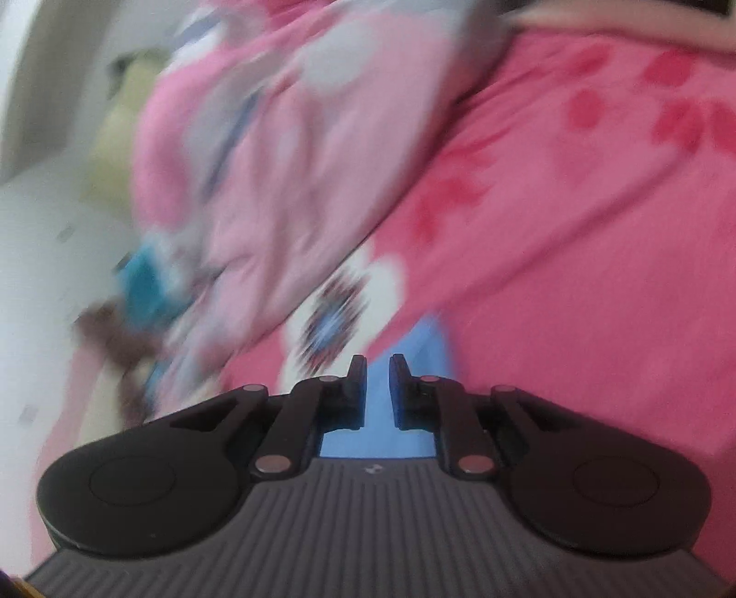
Can you tell how far the surface at column 256, row 204 is from the camera? -> Approx. 48.7 cm.
Would you say the surface at column 385, row 124 is behind the surface at column 90, row 196, depth-wise, from the camera's view? (Y/N) -> N.
Next: the surface at column 452, row 272 or the surface at column 593, row 376, which is closer to the camera? -> The surface at column 593, row 376.
From this vantage point, how far off is the surface at column 170, row 154? -> Approx. 55.5 cm.
Checking: how far is the surface at column 174, row 517 from my camera right now? -> Approx. 3.6 cm.
